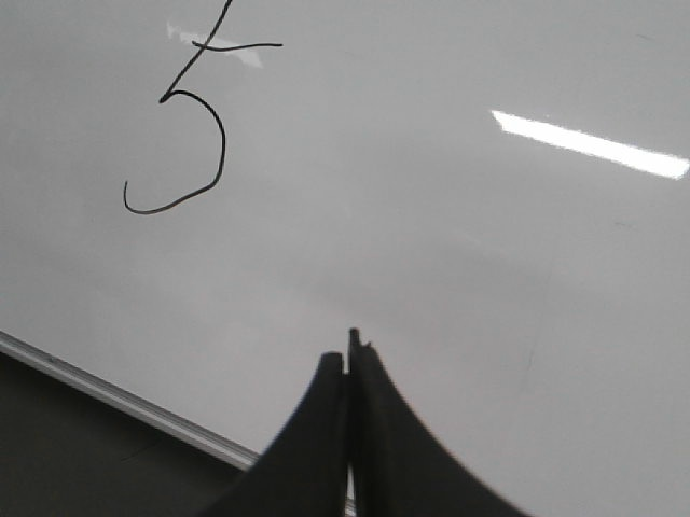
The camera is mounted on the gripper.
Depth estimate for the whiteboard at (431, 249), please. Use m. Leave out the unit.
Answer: 0.338
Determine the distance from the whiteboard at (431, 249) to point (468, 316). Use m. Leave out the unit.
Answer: 0.048
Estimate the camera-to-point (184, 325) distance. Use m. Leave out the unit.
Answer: 0.408
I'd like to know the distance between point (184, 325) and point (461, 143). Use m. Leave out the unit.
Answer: 0.244
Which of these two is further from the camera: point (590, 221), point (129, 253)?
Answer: point (129, 253)
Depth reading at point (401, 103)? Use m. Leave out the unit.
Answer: 0.334
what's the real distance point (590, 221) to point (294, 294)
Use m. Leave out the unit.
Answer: 0.194
